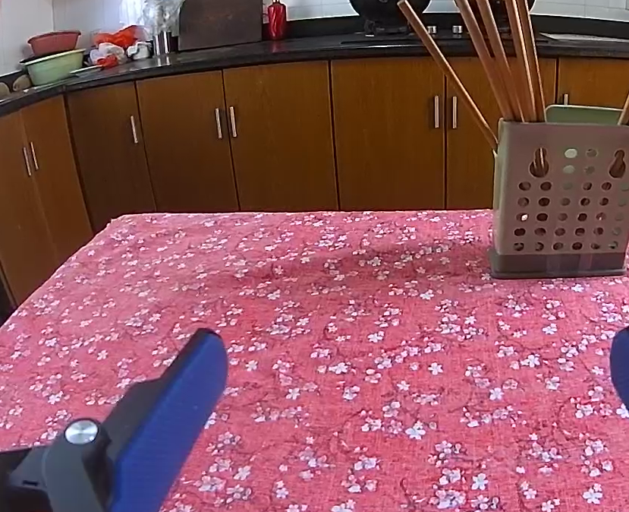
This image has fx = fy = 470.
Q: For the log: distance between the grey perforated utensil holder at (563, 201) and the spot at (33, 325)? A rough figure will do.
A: They're about 485 millimeters apart.
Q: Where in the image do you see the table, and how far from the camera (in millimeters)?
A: (347, 331), 347 millimeters
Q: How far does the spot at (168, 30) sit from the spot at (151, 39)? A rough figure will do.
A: Estimated: 99 millimeters.
